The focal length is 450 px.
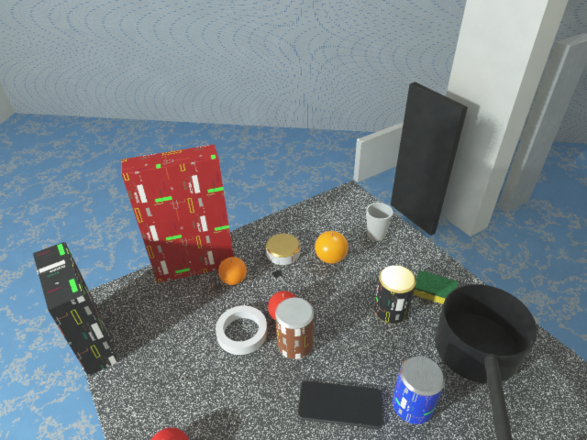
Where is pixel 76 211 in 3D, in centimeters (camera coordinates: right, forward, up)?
(-127.3, 261.5, 5.1)

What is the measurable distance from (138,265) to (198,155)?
1545mm

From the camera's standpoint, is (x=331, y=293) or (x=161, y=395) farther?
(x=331, y=293)

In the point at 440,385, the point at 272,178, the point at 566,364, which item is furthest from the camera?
the point at 272,178

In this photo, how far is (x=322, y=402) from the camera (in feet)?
2.69

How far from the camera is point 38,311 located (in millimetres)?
2064

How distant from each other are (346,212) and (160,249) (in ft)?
1.69

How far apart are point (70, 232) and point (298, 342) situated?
2.05m

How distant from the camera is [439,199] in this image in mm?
2230

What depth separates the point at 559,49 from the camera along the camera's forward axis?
6.406ft

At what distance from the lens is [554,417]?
798 mm

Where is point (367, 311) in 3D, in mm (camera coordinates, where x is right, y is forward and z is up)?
(163, 984, -201)

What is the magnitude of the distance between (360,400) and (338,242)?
14.27 inches

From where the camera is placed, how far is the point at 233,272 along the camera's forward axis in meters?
1.01

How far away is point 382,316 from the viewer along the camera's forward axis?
3.125 ft

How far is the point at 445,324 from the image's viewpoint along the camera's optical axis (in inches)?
33.31

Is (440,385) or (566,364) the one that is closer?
(440,385)
